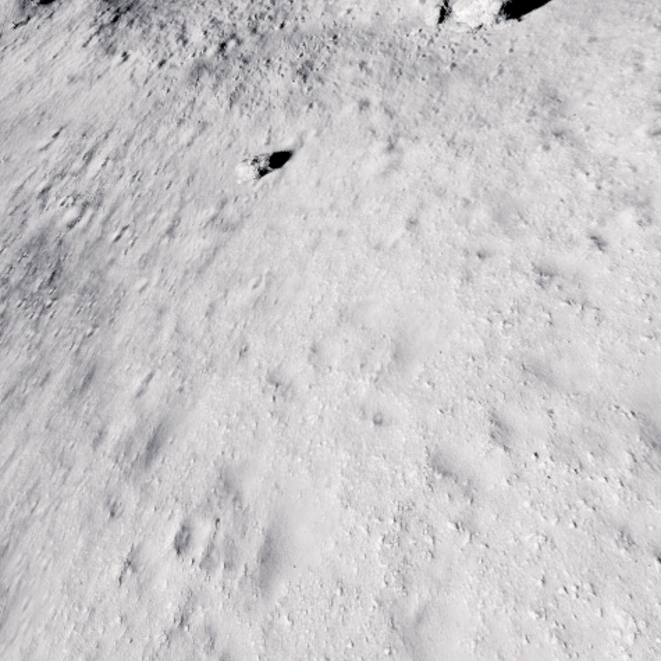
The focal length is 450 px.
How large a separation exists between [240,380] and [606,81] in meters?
11.8

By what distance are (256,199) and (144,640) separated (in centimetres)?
1211

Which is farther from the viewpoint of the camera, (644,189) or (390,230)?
(390,230)

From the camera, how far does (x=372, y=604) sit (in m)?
6.54

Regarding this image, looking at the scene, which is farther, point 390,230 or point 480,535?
point 390,230

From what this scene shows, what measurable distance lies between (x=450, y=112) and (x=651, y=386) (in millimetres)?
10253

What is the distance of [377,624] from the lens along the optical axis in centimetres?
637

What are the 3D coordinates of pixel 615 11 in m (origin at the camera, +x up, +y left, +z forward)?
(9.45, -8.46, 12.23)

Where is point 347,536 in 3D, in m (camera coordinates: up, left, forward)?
(-3.13, -0.26, 7.24)

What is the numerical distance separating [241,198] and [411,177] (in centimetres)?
654

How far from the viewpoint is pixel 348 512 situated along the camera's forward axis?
744 centimetres

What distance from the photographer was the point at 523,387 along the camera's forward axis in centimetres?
721

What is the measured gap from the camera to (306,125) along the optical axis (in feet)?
54.3

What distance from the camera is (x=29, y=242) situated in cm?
1982

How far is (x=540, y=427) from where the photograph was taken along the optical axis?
265 inches

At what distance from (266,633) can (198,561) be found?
6.09ft

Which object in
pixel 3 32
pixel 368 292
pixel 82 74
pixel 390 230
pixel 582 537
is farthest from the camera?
pixel 3 32

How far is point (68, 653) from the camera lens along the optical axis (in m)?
8.30

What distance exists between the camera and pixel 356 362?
30.1 feet

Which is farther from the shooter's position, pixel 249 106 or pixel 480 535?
pixel 249 106

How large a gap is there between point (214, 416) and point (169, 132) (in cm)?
1674

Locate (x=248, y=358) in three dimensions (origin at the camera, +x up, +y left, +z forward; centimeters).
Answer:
(-61, 194, 1070)

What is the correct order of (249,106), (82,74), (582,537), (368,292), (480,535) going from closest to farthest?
1. (582,537)
2. (480,535)
3. (368,292)
4. (249,106)
5. (82,74)
